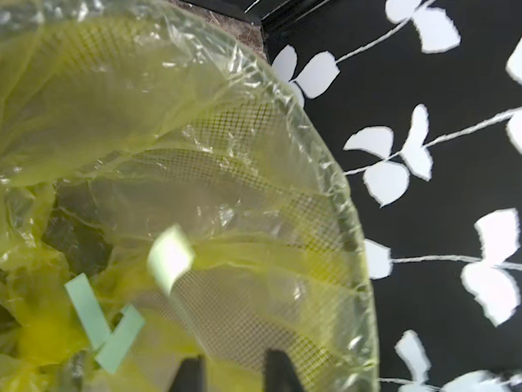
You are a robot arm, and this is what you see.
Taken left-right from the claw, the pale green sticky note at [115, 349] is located 9.4 centimeters left.
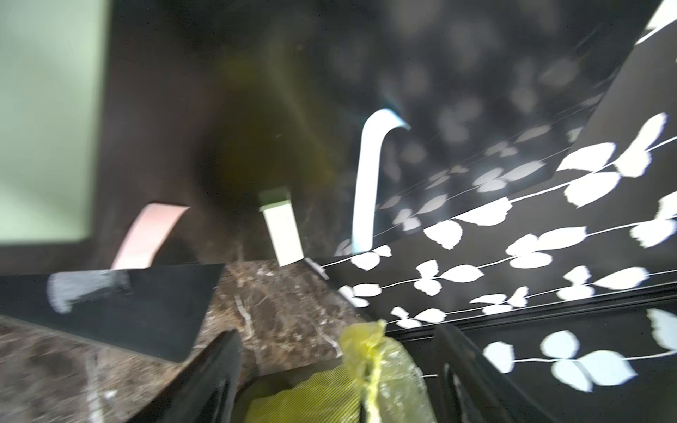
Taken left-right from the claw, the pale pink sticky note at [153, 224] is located 11.4 centimeters left.
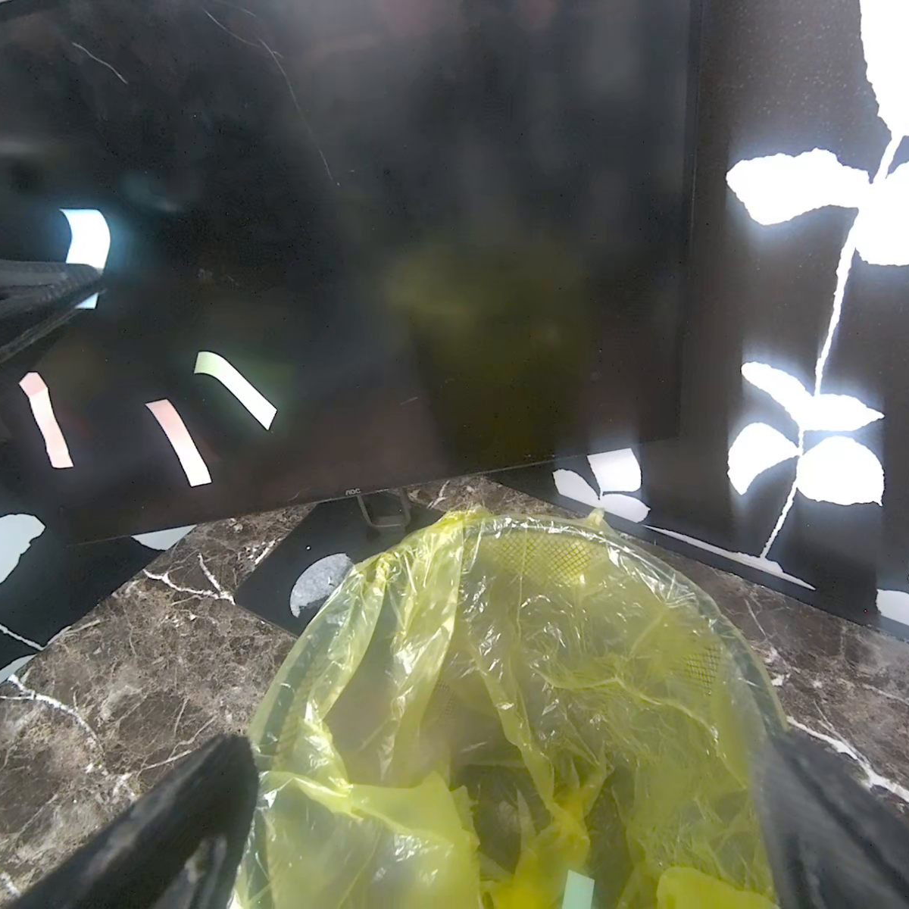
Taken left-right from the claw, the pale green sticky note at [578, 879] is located 5.5 centimeters right.
